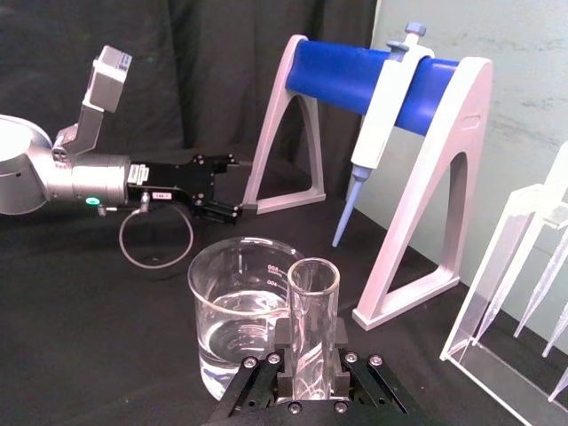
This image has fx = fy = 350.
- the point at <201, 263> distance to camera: 28.4 centimetres
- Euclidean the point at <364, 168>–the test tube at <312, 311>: 26.6 centimetres
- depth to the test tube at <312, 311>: 12.0 centimetres
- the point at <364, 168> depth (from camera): 36.2 centimetres
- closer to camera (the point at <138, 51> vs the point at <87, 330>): the point at <87, 330>
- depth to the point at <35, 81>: 67.2 centimetres
